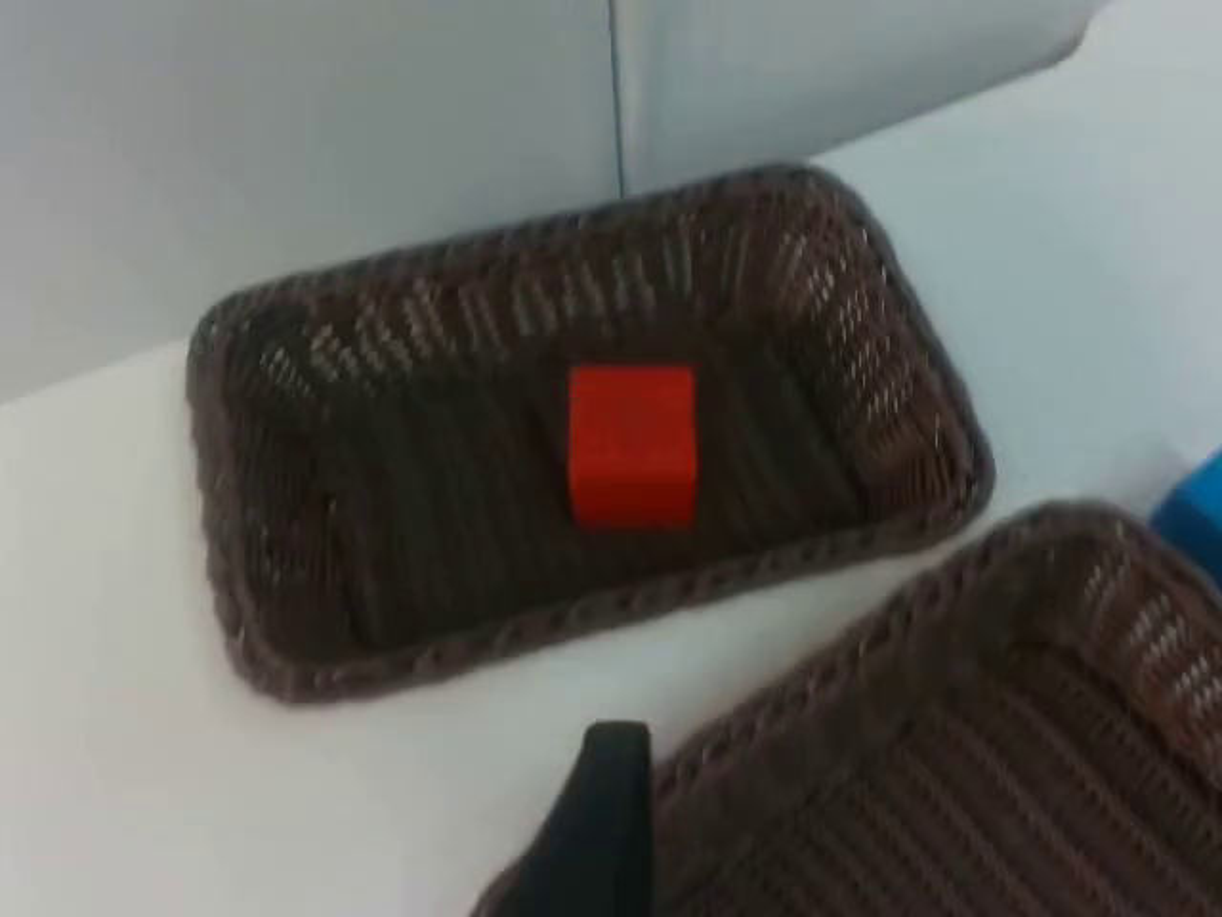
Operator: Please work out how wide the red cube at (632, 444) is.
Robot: 0.050 m.
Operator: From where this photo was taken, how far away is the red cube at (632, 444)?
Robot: 0.452 m.
